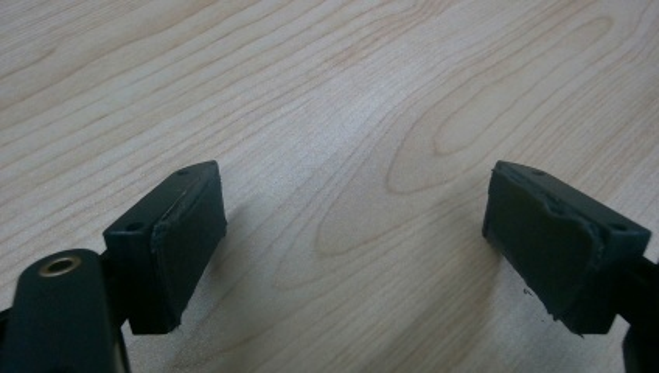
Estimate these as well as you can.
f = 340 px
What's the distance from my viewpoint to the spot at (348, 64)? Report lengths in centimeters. 12.9 cm
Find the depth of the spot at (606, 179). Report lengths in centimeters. 10.9 cm
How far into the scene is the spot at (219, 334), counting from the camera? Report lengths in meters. 0.090 m
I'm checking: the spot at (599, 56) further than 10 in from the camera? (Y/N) N
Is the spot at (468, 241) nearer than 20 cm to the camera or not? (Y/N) Y
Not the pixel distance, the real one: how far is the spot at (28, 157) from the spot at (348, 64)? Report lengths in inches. 4.5 in
